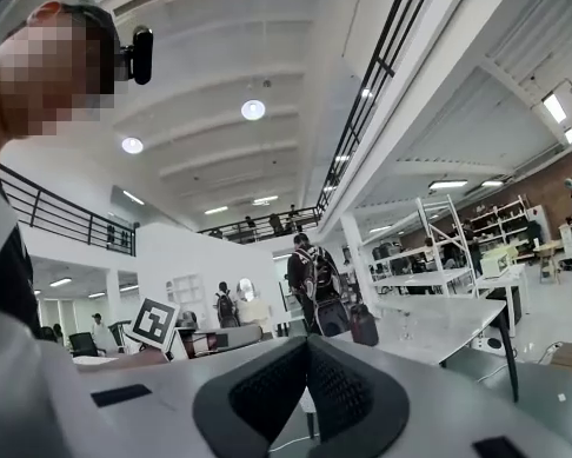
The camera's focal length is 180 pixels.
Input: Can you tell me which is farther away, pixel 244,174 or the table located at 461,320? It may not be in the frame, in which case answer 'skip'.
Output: Pixel 244,174.
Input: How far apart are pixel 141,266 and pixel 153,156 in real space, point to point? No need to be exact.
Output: ~3.8 m.
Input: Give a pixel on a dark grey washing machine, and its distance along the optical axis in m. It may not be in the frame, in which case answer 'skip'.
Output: skip
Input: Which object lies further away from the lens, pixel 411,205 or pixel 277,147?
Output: Pixel 277,147.
